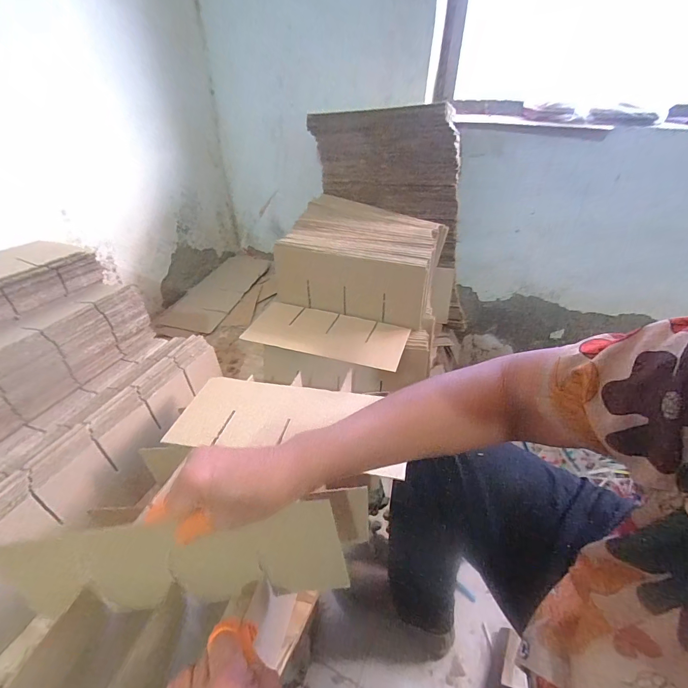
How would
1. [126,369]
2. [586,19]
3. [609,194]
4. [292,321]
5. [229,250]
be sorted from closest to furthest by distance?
[586,19] < [126,369] < [292,321] < [609,194] < [229,250]

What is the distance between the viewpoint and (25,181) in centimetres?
66.8

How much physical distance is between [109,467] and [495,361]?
0.530 meters

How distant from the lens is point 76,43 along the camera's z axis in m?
0.689

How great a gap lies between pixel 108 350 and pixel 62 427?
144 millimetres

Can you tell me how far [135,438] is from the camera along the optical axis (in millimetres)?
533

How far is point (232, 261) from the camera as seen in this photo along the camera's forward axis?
117.6 centimetres

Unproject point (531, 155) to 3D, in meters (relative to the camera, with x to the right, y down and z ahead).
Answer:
(0.416, -0.419, 0.788)

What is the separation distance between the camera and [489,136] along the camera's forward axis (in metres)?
0.791

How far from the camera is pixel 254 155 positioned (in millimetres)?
1056

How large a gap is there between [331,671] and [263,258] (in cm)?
104.9

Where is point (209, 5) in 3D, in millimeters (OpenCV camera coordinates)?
(-355, -895, 937)

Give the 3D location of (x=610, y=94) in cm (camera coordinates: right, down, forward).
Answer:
(50.1, -46.8, 66.6)

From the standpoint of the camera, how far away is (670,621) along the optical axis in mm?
190

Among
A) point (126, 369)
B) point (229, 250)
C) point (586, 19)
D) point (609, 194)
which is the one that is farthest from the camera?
point (229, 250)

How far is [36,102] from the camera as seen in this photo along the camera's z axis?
66.5 centimetres

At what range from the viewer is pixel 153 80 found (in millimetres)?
822

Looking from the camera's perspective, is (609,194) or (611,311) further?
(611,311)

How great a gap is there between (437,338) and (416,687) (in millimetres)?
680

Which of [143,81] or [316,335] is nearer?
[316,335]

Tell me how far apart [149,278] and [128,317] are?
392 mm

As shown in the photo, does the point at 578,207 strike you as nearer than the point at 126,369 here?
No

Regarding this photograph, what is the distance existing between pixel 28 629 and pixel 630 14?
3.553ft
